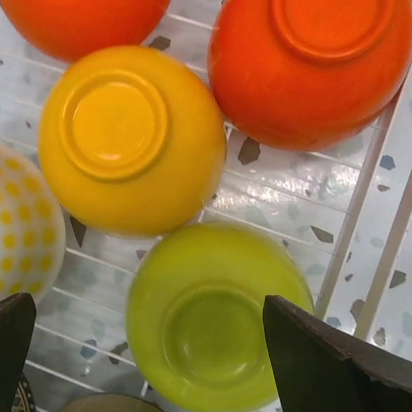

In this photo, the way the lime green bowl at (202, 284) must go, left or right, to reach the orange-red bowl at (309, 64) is right.
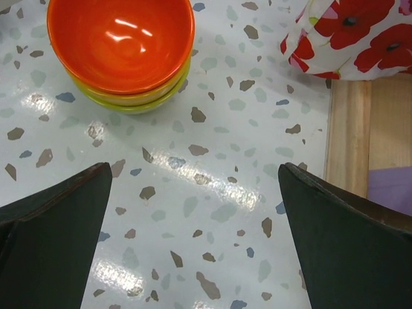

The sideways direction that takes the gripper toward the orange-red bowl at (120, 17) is left.
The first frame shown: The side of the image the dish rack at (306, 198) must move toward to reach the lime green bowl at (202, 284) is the left.
